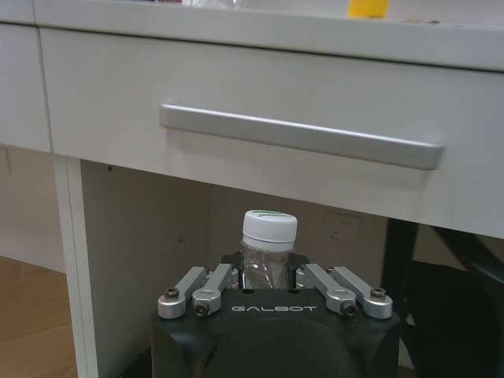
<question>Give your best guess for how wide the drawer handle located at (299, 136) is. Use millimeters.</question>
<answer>I'd estimate 20 millimeters.</answer>
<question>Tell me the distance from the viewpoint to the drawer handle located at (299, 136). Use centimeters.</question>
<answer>Somewhere near 24.3 centimeters.</answer>
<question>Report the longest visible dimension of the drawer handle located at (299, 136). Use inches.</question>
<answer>It's 8.7 inches long.</answer>
